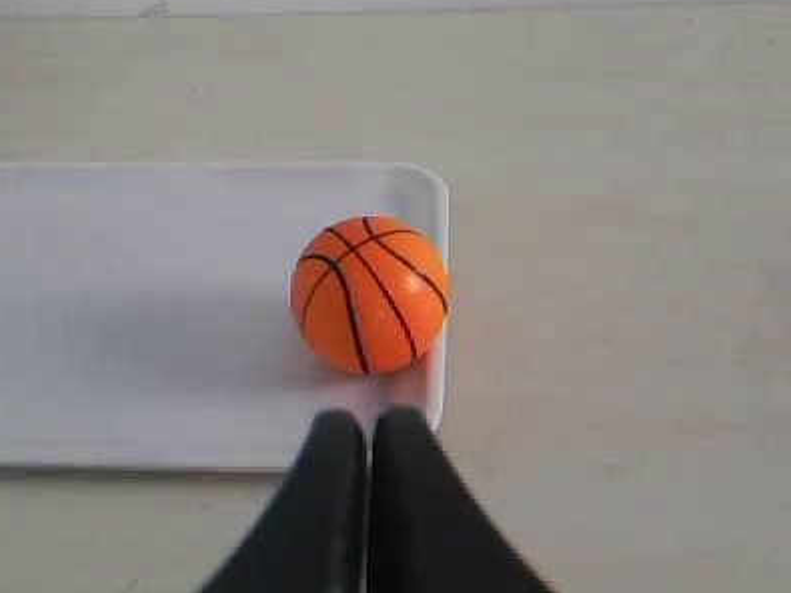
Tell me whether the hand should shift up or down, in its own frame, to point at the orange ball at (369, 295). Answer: Down
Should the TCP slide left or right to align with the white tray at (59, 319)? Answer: Left
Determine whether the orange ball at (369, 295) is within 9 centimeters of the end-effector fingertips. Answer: Nope
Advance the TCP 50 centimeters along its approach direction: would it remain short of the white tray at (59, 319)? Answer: Nope
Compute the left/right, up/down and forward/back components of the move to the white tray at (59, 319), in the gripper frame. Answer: Left: 13.2 centimeters, then down: 11.8 centimeters, then forward: 28.4 centimeters
